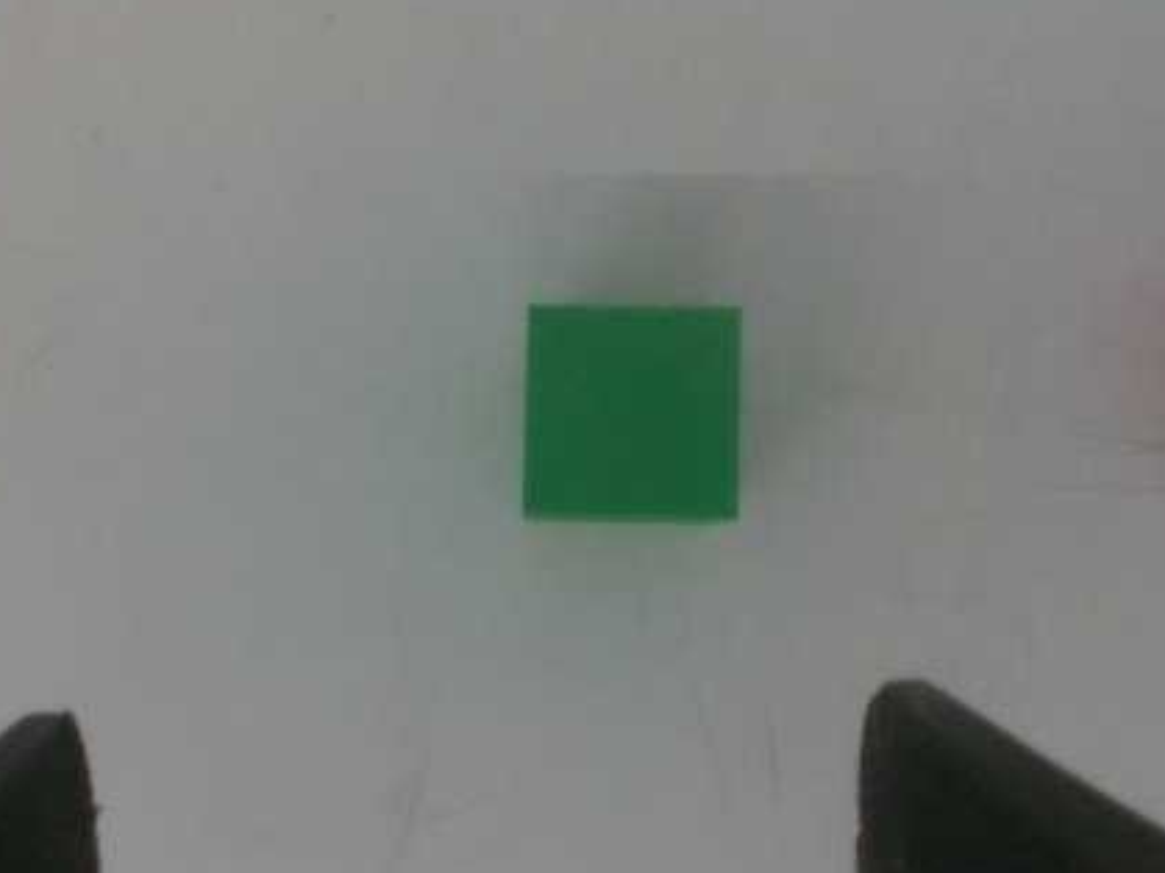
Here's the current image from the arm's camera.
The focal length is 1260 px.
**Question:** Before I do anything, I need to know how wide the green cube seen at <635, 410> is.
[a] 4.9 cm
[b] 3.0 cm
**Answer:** a

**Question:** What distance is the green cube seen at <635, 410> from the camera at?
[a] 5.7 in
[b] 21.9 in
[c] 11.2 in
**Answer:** c

